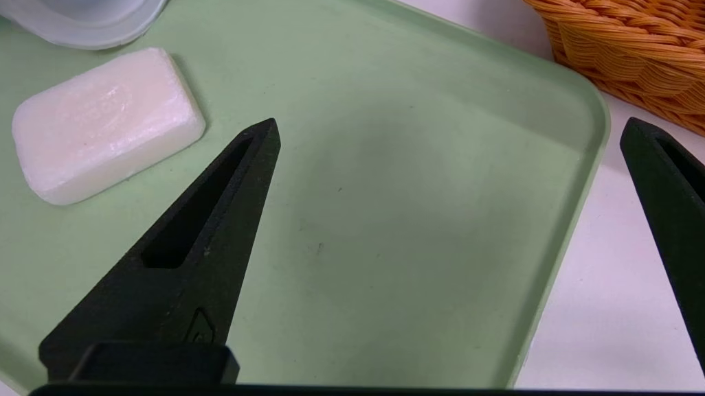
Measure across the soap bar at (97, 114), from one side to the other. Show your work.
Actual span ≈ 6.2 cm
Opposite edges: (78, 75), (128, 176)
Span in the image = √((128 - 78)² + (176 - 75)²) = 113 px
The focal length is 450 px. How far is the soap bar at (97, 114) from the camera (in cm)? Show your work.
Depth = focal length × actual span / span in the image = 450 × 6.2 / 113 = 24.7 cm
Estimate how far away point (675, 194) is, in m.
0.092
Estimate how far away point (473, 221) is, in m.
0.232
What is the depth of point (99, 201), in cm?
23.9
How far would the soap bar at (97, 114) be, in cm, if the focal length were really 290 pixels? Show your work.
Depth = focal length × actual span / span in the image = 290 × 6.2 / 113 = 15.9 cm
